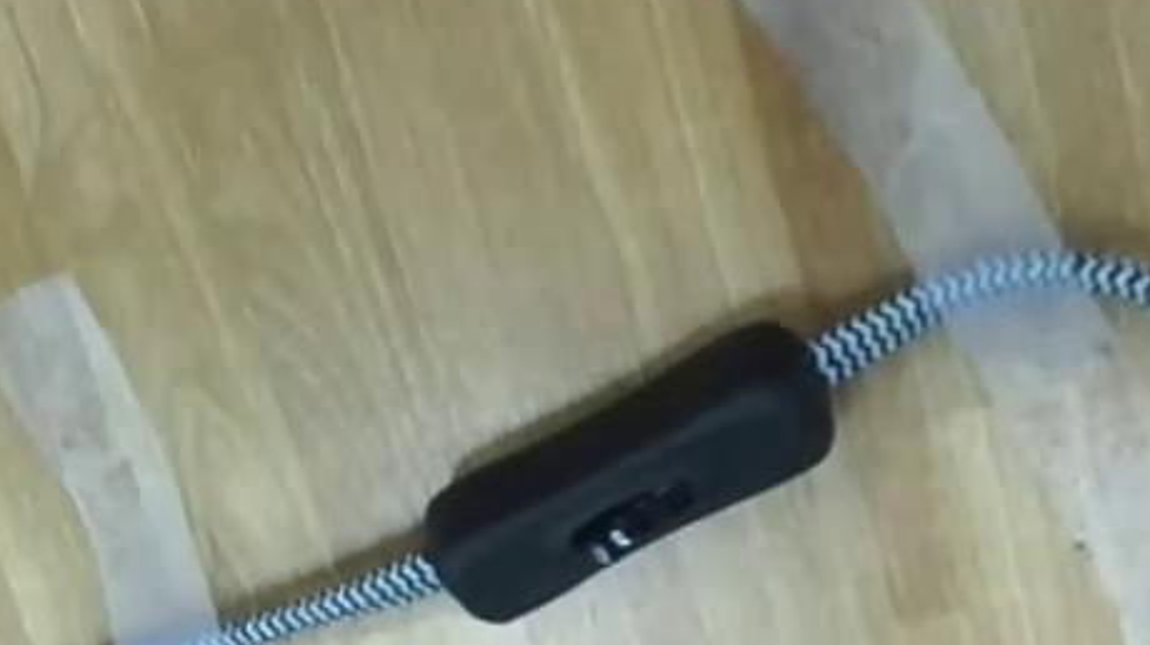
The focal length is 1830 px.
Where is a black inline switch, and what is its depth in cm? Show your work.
Pixel: (703, 438)
Edge pixels: (435, 569), (819, 376)
Apparent span = √((819 − 435)² + (569 − 376)²) = 430 px
Real span ≈ 5.7 cm
Depth = focal length × real span / apparent span = 1830 × 5.7 / 430 = 24.3 cm
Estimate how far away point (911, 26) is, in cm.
23.6
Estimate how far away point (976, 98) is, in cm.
23.7
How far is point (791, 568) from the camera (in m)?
0.264
